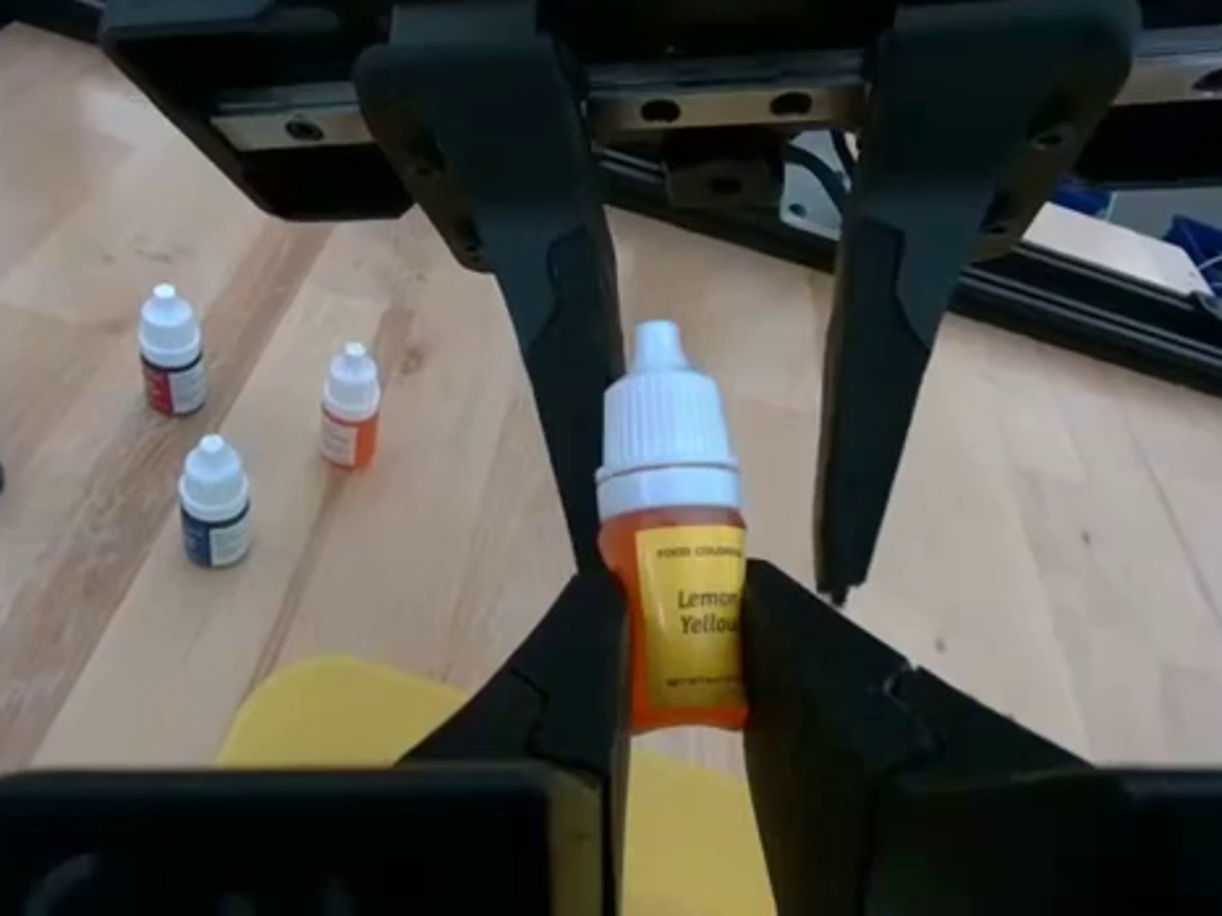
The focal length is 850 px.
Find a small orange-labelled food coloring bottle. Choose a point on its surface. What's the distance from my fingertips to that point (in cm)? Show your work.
Where the fingertips would meet: pixel (678, 593), depth ≈ 10.9 cm
Small orange-labelled food coloring bottle: pixel (671, 488), depth ≈ 10.0 cm
Ahead = object depth - fingertip depth = 10.0 - 10.9 = -0.9 cm
Right of the fingertips ≈ -0.2 cm
Down from the fingertips ≈ -1.4 cm
Distance = sqrt(ahead^2 + right^2 + down^2) = sqrt((-0.9)^2 + (-0.2)^2 + (-1.4)^2) = 1.7 cm
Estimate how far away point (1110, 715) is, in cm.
31.3
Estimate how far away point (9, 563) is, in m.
0.234
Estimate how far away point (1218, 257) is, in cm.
228.6
